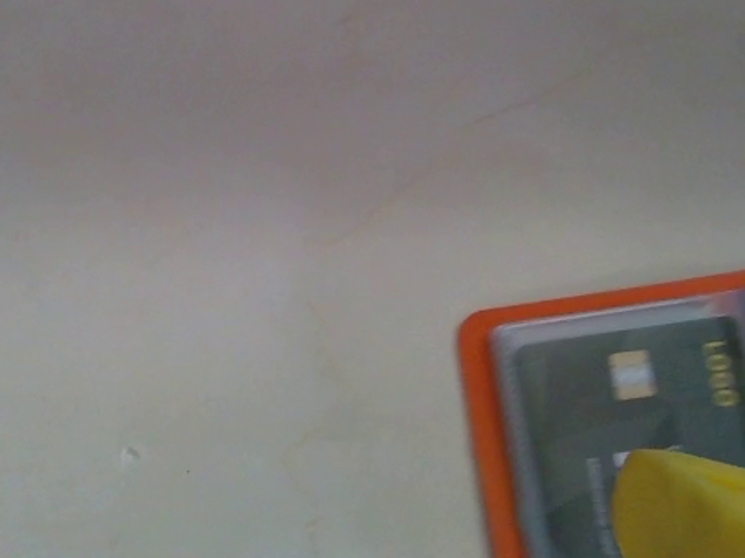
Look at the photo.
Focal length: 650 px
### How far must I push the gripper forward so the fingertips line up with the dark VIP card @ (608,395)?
5.7 centimeters ahead.

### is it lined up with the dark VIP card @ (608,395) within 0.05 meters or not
no

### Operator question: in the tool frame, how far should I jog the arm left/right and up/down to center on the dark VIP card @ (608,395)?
You'd move 7.9 centimeters to the right and 2.9 centimeters down.

